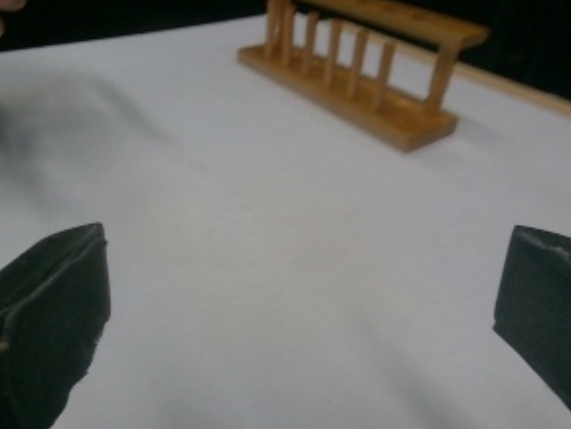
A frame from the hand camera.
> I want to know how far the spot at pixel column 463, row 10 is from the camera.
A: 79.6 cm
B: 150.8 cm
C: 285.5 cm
B
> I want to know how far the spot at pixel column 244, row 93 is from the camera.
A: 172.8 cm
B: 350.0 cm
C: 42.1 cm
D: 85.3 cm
C
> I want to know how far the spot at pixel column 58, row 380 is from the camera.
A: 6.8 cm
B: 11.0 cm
A
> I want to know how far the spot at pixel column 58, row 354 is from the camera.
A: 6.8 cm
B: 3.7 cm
A
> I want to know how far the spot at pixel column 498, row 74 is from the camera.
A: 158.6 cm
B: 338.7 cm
A
